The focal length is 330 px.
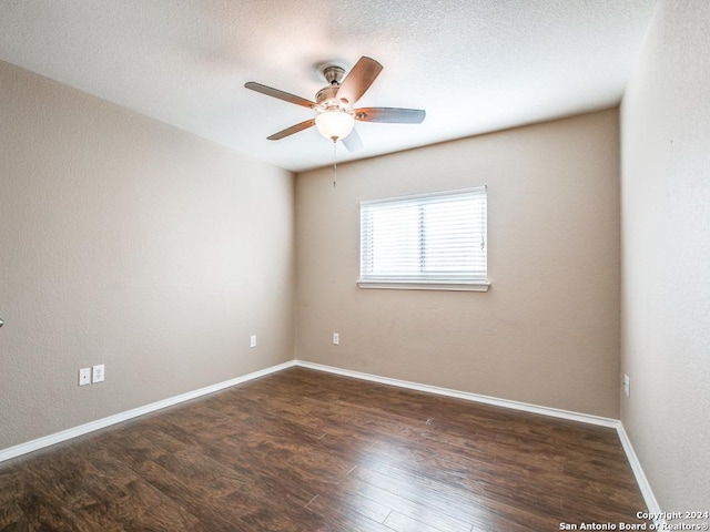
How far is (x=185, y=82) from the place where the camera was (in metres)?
2.15

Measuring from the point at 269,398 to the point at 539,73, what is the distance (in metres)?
3.19

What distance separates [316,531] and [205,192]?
279 centimetres

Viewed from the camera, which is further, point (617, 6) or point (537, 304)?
point (537, 304)

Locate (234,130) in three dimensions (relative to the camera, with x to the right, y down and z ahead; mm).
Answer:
(-1059, -1195, 2867)

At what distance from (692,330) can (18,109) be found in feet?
11.7

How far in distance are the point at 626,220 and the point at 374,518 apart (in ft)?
7.72

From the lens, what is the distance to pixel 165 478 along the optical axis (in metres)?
1.76

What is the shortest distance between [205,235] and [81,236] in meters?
0.95

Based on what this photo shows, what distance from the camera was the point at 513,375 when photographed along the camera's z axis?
8.96 ft

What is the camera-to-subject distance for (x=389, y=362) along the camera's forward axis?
132 inches

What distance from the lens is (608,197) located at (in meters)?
2.40

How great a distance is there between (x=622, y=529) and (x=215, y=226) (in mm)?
3423

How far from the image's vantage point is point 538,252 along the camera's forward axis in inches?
104

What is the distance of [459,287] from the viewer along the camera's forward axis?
117 inches

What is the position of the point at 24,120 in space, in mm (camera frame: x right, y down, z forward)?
(-2061, -911, 2035)

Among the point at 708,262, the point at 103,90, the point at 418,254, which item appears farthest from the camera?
the point at 418,254

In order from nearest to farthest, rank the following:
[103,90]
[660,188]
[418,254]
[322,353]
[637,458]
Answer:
[660,188], [637,458], [103,90], [418,254], [322,353]

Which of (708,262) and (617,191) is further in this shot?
(617,191)

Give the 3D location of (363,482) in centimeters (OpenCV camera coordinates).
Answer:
(4, 115, 173)

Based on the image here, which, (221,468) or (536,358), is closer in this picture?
(221,468)

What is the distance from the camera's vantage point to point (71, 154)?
2.24 meters

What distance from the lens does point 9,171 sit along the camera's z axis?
1978 mm
